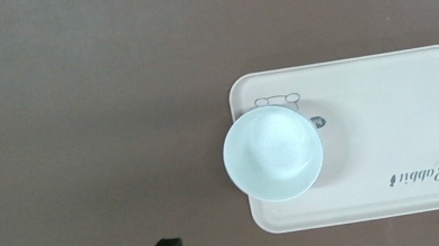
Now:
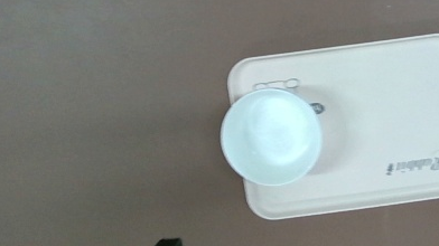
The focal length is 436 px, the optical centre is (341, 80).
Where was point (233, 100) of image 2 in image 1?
[235, 116]
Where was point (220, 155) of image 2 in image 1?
[223, 170]
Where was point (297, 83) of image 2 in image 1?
[298, 97]
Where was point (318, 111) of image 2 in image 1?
[320, 124]
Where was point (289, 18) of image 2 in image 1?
[288, 33]
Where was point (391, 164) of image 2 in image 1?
[394, 176]
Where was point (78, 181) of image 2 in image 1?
[85, 198]
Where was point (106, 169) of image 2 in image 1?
[112, 186]
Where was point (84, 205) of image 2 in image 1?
[91, 221]
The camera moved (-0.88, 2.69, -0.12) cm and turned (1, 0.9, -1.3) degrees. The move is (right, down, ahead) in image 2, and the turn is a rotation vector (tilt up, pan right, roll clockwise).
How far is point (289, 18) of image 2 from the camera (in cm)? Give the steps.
Match in image 1: (288, 33)
Lens distortion: small
With the camera's turn undone = (288, 33) rotated by (-1, -0.9, 1.3) degrees = (282, 39)
Disparity in y = 39 - 18 = 21 px
Pixels from centre = 39 - 80 = -41 px
Depth = (focal length · move down - pixels from centre · move ahead) / disparity = (436 · 2.69 - (-41) · (-0.12)) / 21 = (1172.84 - 4.92) / 21 = 1167.92 / 21 = 55.6 cm
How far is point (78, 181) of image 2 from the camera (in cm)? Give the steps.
Match in image 1: (85, 198)
Lens distortion: small
With the camera's turn undone = (85, 198) rotated by (-1, -0.9, 1.3) degrees = (72, 201)
Disparity in y = 201 - 181 = 20 px
Pixels from centre = 201 - 80 = 121 px
Depth = (focal length · move down - pixels from centre · move ahead) / disparity = (436 · 2.69 - 121 · (-0.12)) / 20 = (1172.84 - (-14.52)) / 20 = 1187.36 / 20 = 59.4 cm
